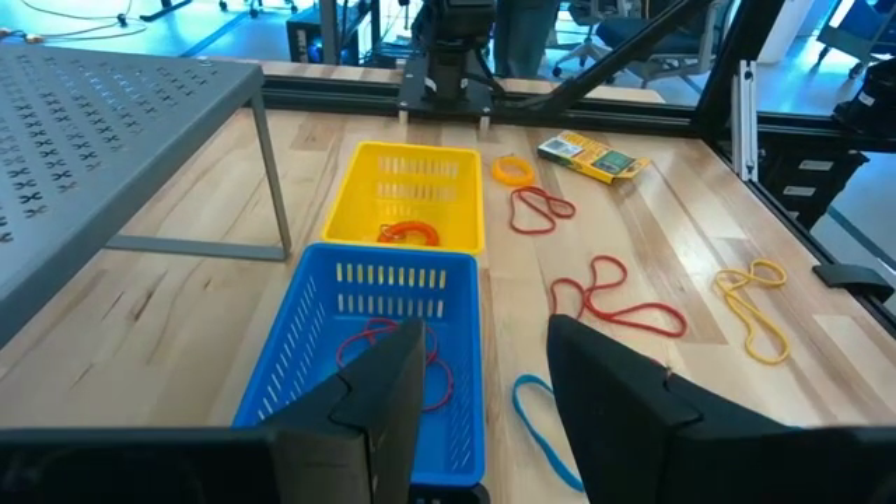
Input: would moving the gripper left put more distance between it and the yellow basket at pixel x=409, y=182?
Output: No
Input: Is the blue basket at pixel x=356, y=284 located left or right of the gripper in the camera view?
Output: left
